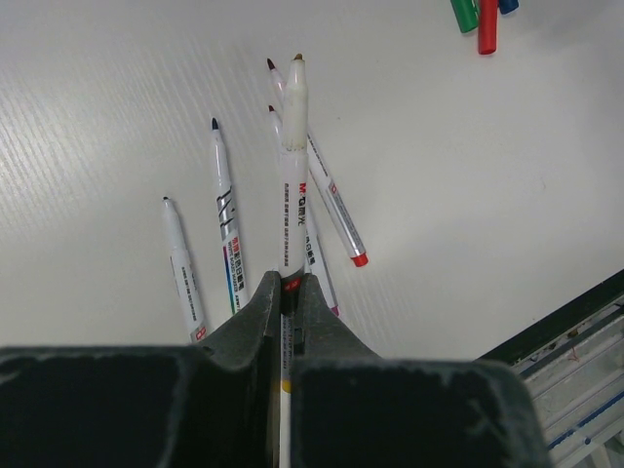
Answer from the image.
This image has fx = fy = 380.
Next: pixel [391, 120] or pixel [176, 80], which is closer to the camera? Use a full sentence.
Between pixel [176, 80] and pixel [391, 120], the nearer to the camera turns out to be pixel [176, 80].
Tell me the distance between the camera and pixel [381, 217]. Use a full sentence.
The distance from the camera to pixel [381, 217] is 247 mm.
Estimate the distance between the camera and pixel [528, 58]. Use a full sentence.
Pixel [528, 58] has a depth from the camera of 275 mm.
How much is the distance from pixel [466, 31] to pixel [381, 217]? Use a full sentence.
The straight-line distance between pixel [466, 31] and pixel [381, 217] is 140 mm.
How far is pixel [462, 320] from where the picture was taken? Use a full sentence.
The depth of pixel [462, 320] is 270 mm.
